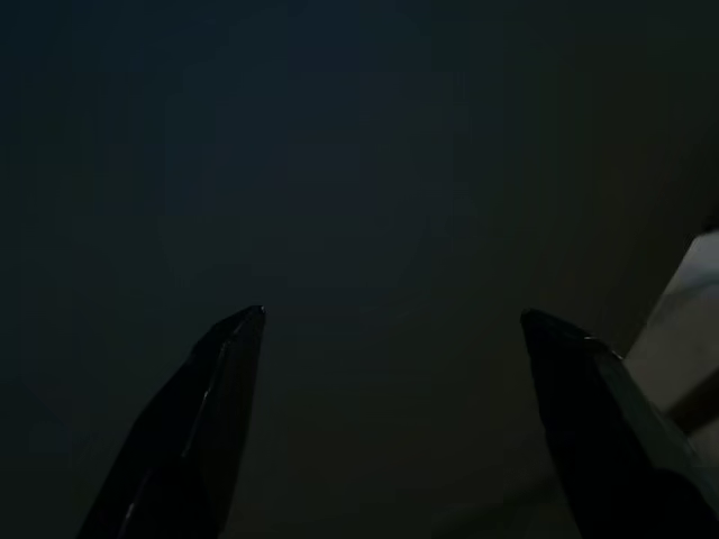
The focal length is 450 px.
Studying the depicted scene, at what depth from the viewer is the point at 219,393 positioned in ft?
0.25

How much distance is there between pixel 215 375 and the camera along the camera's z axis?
79 millimetres

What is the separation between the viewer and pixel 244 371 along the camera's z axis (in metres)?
0.10

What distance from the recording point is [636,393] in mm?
74

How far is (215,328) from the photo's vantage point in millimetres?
96

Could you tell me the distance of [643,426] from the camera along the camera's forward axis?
0.222 ft

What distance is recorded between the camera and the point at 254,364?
106mm

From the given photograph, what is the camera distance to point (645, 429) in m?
0.07
